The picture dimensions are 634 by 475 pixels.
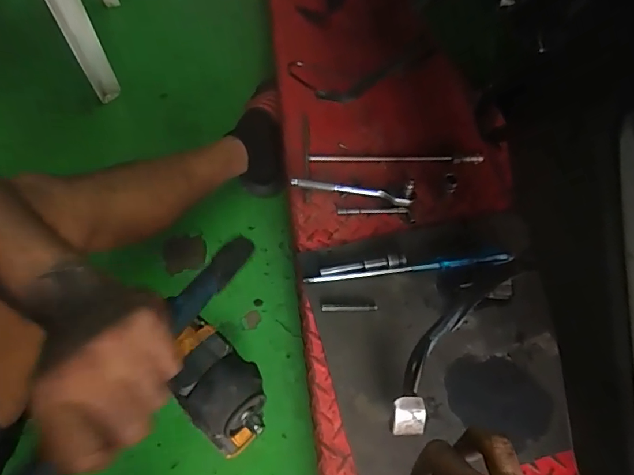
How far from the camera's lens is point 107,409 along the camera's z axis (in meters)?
0.24

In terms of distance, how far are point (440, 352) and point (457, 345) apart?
0.03m

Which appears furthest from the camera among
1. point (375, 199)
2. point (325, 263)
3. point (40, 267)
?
point (375, 199)

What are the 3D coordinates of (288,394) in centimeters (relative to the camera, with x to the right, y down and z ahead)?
(-4.5, 24.4, 70.2)

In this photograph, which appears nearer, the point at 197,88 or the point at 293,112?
the point at 293,112

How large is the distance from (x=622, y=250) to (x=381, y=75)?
52.2cm

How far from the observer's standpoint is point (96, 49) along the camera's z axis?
970 mm

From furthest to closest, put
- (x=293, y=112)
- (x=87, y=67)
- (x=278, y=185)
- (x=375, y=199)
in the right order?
(x=87, y=67)
(x=278, y=185)
(x=293, y=112)
(x=375, y=199)

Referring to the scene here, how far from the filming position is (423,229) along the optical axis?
0.69 metres

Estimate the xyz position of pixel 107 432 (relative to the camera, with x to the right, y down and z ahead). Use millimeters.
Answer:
(-113, 105, 236)

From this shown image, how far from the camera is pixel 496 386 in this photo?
22.86 inches

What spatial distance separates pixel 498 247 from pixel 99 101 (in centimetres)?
93.0

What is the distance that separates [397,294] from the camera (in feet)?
2.09

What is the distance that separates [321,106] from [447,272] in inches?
13.77

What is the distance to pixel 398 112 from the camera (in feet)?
2.60

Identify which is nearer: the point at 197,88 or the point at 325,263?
the point at 325,263

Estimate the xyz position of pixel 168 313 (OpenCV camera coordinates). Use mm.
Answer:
(-96, 49, 284)

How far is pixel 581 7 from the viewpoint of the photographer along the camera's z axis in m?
0.30

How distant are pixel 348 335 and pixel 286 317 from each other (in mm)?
180

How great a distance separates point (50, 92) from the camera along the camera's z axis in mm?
1030

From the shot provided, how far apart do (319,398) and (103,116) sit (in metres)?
0.87

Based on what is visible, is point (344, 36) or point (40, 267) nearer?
point (40, 267)

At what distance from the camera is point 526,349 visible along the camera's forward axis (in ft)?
2.00
